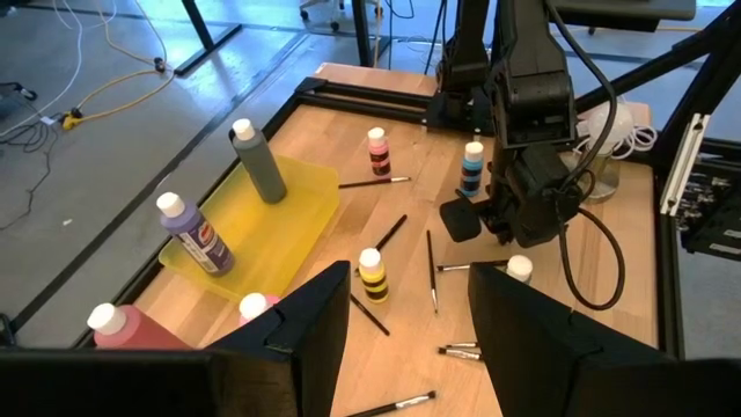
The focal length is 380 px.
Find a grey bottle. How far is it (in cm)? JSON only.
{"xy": [248, 140], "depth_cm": 57.8}
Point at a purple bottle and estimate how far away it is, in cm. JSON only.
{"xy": [183, 221], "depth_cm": 49.5}
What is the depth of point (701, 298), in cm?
126.8
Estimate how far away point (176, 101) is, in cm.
255.2
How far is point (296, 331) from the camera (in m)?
0.064
